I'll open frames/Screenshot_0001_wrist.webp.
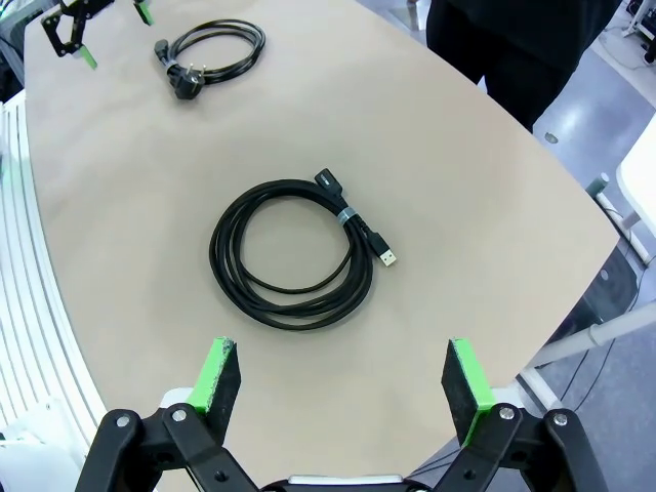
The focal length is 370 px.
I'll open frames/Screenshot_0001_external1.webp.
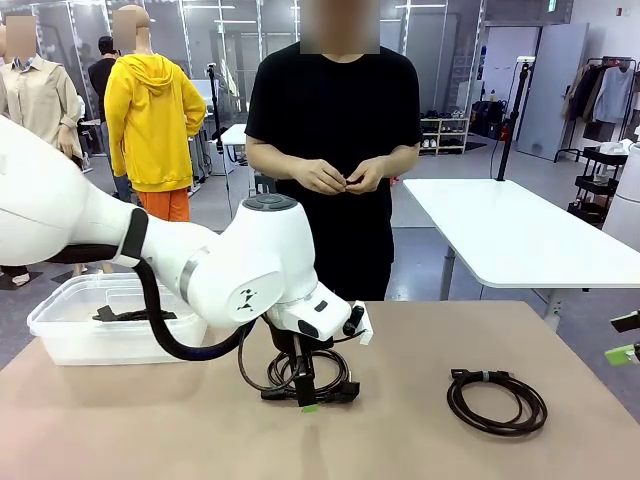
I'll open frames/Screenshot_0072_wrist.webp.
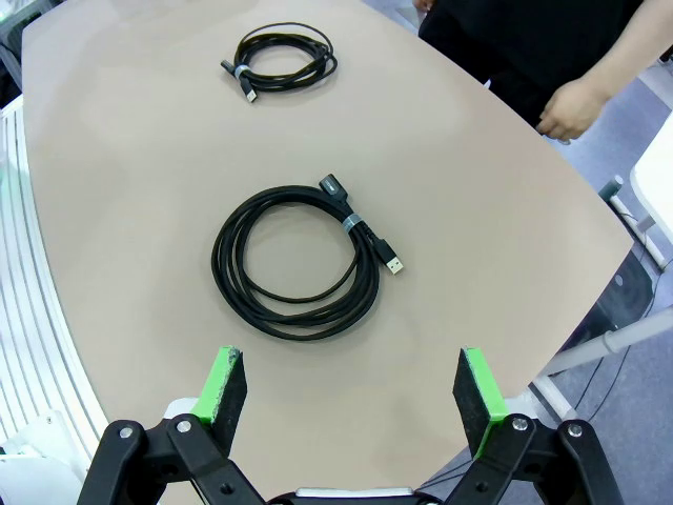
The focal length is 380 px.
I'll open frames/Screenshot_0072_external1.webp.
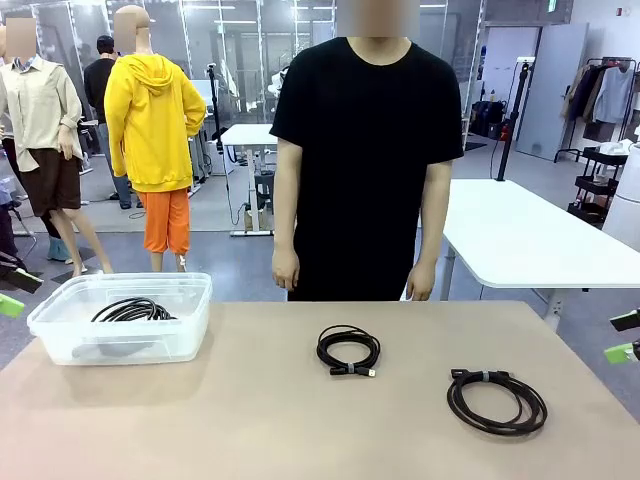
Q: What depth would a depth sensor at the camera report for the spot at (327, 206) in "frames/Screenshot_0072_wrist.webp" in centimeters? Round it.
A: 37 centimeters
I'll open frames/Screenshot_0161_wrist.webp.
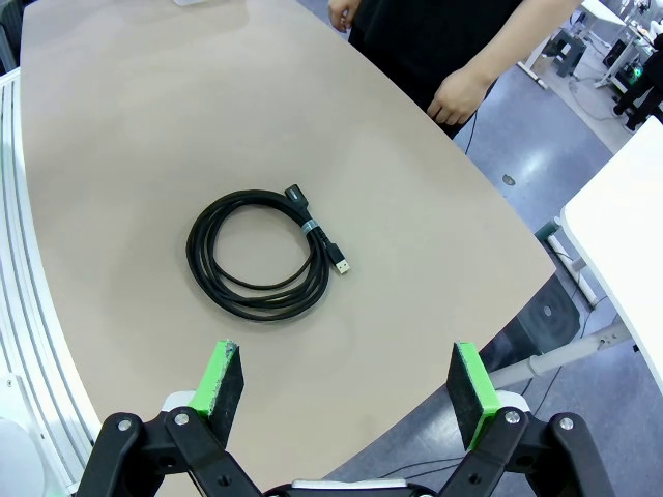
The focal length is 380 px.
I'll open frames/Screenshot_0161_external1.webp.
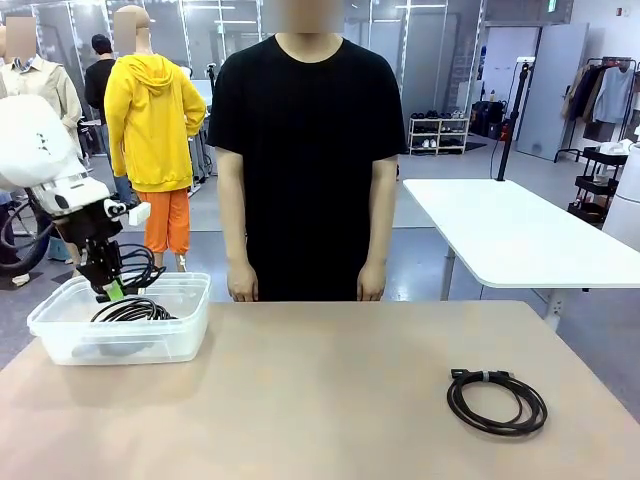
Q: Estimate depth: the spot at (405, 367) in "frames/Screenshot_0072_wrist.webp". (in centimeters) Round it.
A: 32 centimeters
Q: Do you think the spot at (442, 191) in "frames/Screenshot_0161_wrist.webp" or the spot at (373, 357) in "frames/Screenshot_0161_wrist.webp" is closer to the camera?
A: the spot at (373, 357) in "frames/Screenshot_0161_wrist.webp"
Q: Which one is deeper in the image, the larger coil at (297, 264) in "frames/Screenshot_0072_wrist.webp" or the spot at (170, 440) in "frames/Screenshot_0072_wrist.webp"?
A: the larger coil at (297, 264) in "frames/Screenshot_0072_wrist.webp"
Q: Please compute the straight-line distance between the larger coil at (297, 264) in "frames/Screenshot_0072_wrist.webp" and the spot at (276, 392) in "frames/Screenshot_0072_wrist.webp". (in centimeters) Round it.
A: 12 centimeters
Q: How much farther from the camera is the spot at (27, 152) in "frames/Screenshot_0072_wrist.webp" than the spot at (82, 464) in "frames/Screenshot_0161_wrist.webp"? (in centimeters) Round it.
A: 15 centimeters
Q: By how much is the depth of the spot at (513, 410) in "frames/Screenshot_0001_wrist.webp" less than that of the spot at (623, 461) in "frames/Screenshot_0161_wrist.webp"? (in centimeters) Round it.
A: 116 centimeters
